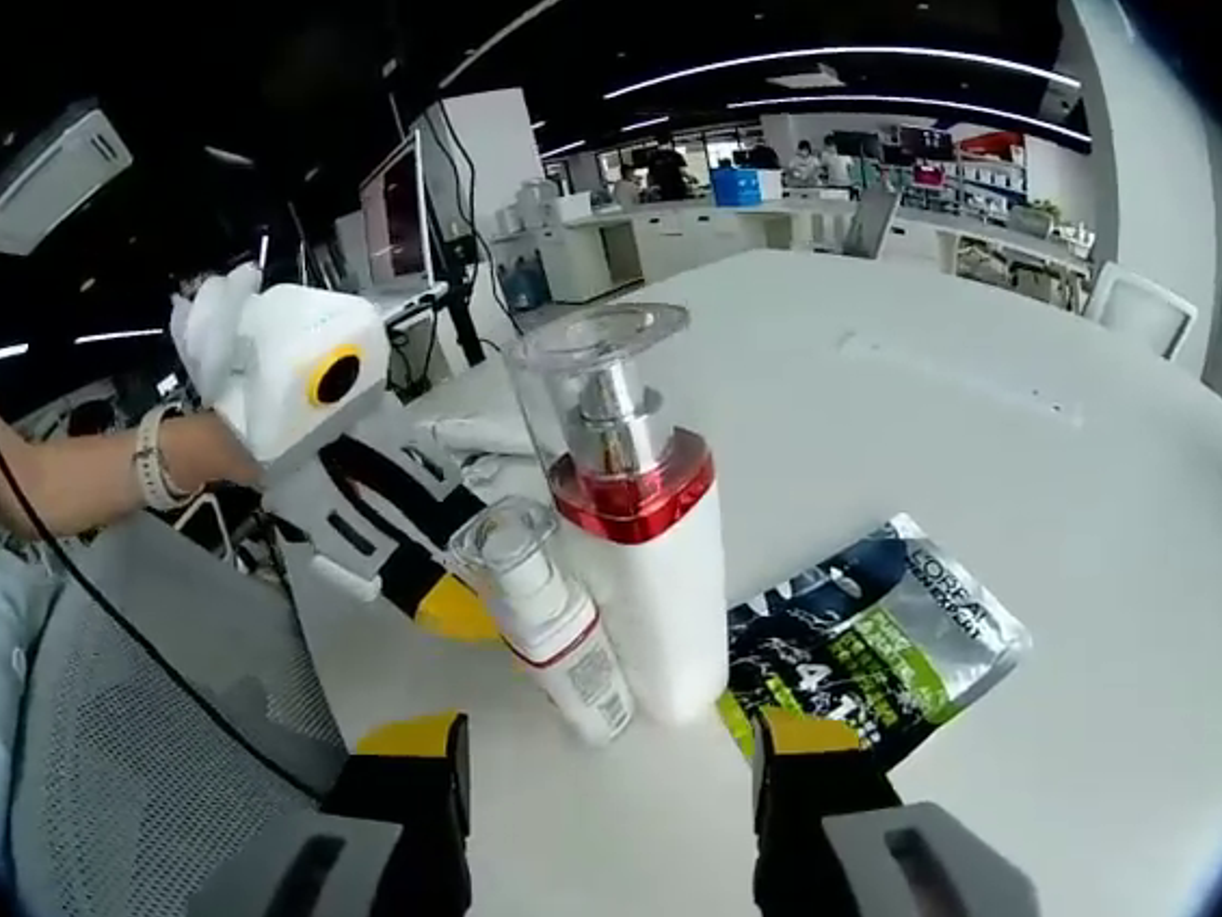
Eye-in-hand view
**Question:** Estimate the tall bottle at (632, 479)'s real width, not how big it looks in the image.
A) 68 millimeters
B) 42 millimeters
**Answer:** B

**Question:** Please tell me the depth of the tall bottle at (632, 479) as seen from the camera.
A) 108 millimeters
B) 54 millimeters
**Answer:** A

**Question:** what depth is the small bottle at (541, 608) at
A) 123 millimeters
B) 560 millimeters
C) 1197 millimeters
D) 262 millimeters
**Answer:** A

